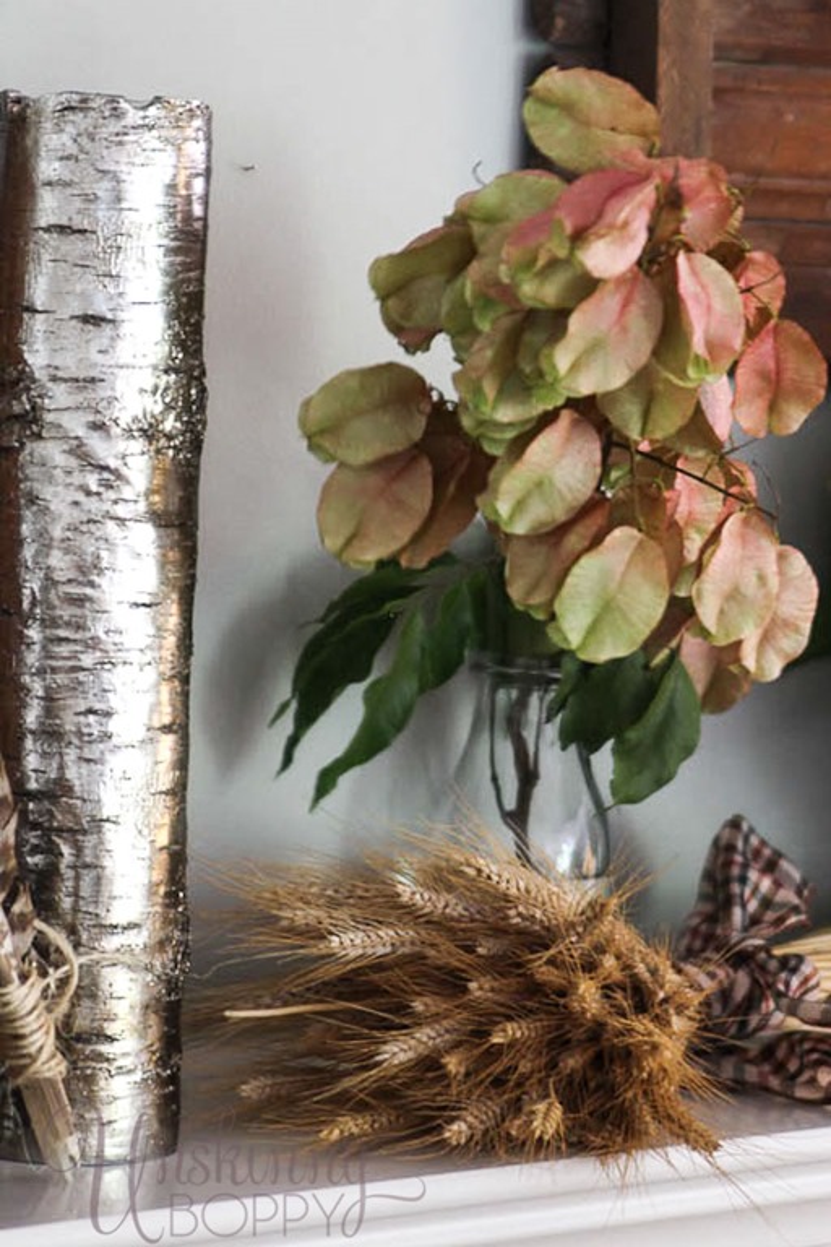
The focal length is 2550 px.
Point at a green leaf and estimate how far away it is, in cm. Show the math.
Pixel: (382, 707)
Endpoints: (314, 807), (426, 622)
Size in the image = sqrt((426 - 314)^2 + (807 - 622)^2) = 216 px
Physical size ≈ 12.4 cm
Distance from the camera = focal length * physical size / size in the image = 2550 * 12.4 / 216 = 146.4 cm
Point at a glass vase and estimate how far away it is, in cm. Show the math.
Pixel: (529, 770)
Endpoints: (484, 653), (573, 877)
Size in the image = sqrt((573 - 484)^2 + (877 - 653)^2) = 241 px
Physical size ≈ 13.7 cm
Distance from the camera = focal length * physical size / size in the image = 2550 * 13.7 / 241 = 145.0 cm
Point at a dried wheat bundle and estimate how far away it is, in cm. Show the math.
Pixel: (463, 1009)
Endpoints: (244, 950), (701, 1077)
Size in the image = sqrt((701 - 244)^2 + (1077 - 950)^2) = 474 px
Physical size ≈ 23.9 cm
Distance from the camera = focal length * physical size / size in the image = 2550 * 23.9 / 474 = 128.6 cm
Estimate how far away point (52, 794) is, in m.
1.25
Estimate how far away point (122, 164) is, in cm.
124.0
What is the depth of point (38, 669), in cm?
125.2
